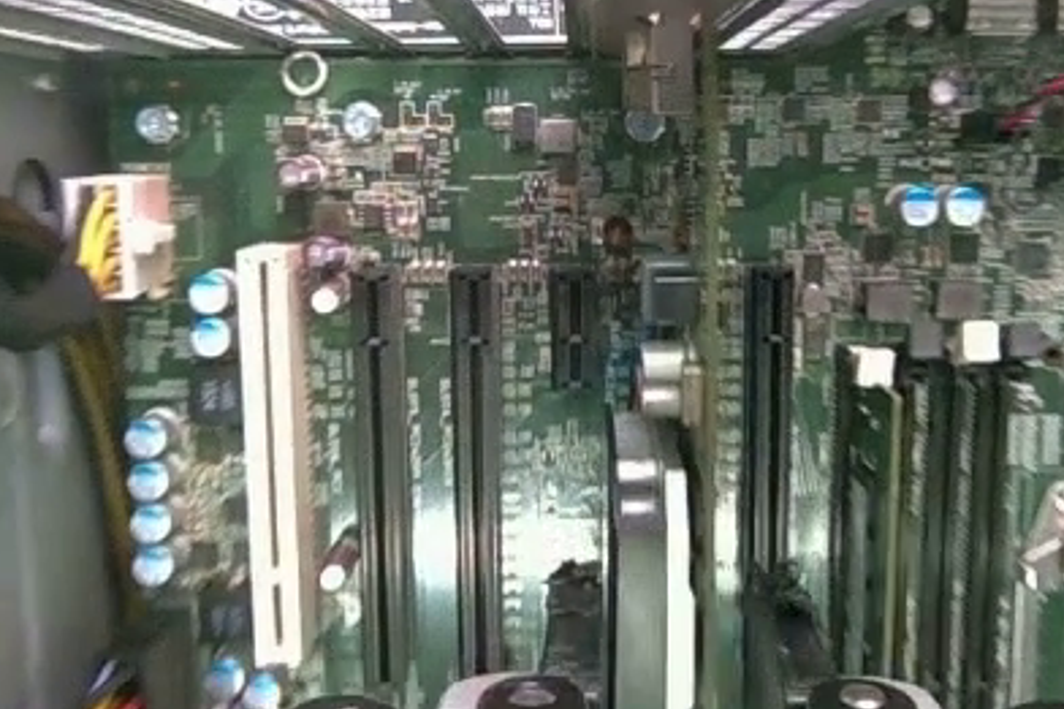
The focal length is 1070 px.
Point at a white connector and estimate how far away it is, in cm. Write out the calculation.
Location: (272, 270)
Edge pixels: (268, 245), (289, 665)
Size in the image = sqrt((289 - 268)^2 + (665 - 245)^2) = 421 px
True size ≈ 8.7 cm
Distance = focal length * true size / size in the image = 1070 * 8.7 / 421 = 22.1 cm
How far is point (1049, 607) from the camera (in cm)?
23.6
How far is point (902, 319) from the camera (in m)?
0.224
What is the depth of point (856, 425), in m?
0.222
